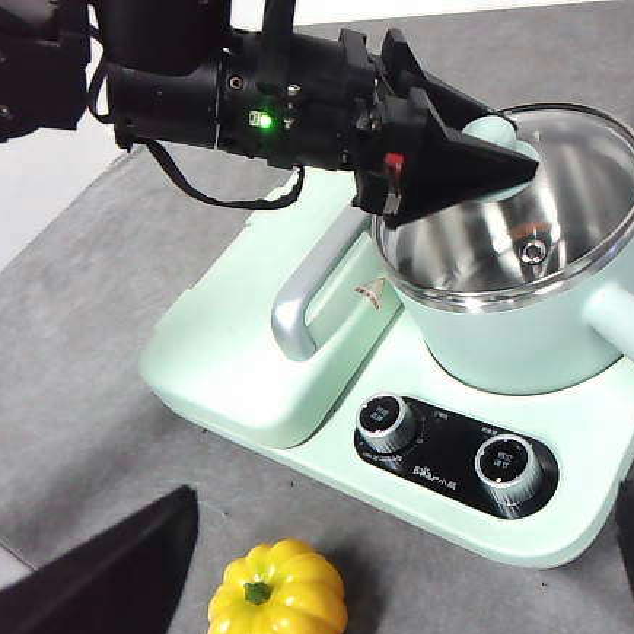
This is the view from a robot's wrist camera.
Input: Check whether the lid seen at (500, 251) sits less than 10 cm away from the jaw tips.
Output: No.
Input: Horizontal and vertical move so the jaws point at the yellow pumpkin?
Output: 7.3 cm to the left, 19.7 cm down.
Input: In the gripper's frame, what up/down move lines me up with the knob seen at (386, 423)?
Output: 11.3 cm down.
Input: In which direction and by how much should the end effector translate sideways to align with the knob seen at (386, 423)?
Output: 1.2 cm to the left.
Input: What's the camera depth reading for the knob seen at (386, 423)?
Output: Approximately 39.4 cm.
